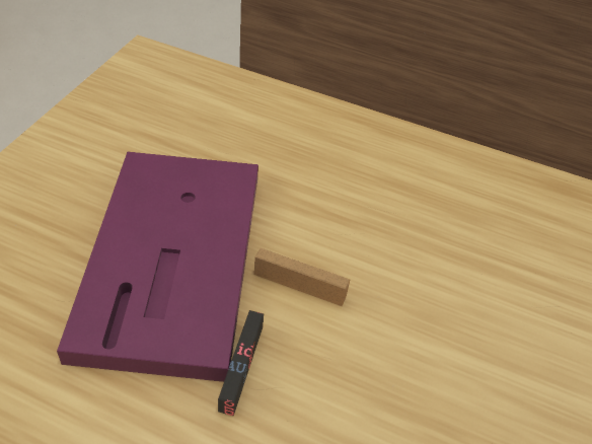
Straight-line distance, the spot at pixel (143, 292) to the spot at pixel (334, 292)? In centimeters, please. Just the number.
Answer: 13.6
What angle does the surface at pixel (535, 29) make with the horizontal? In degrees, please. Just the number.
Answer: 90
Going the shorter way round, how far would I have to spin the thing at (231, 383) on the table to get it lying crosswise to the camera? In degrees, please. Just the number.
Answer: 77
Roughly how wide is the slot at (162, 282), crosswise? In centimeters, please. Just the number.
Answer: 1.4
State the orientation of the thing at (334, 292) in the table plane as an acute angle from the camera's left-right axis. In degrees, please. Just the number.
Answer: 21
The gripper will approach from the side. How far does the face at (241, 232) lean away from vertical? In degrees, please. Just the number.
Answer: 89
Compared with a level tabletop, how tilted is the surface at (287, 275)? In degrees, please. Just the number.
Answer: 90
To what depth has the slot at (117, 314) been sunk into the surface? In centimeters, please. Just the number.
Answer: 1.2
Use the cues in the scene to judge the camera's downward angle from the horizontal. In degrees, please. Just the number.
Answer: 46
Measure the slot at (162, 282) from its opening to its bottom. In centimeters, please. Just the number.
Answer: 0.4
